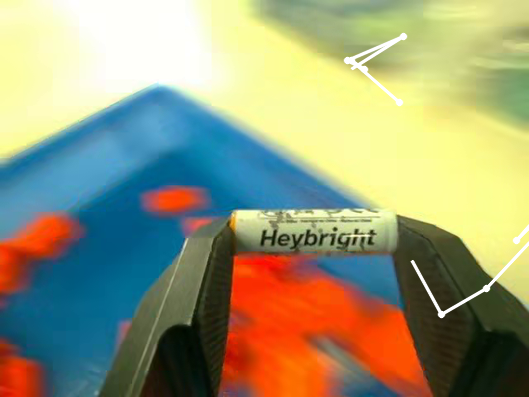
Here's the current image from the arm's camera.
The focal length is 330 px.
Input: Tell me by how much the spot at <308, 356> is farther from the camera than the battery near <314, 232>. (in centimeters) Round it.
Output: Around 5 cm.
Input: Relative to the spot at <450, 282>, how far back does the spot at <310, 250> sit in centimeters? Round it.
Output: Around 3 cm.
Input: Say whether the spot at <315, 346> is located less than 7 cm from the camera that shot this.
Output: No.
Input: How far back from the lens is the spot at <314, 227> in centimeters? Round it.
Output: Around 9 cm.
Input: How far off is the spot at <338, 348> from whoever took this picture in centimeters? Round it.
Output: Around 14 cm.
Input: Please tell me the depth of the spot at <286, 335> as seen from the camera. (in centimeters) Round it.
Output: Around 14 cm.
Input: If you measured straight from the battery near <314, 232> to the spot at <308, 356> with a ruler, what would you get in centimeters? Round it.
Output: Around 8 cm.
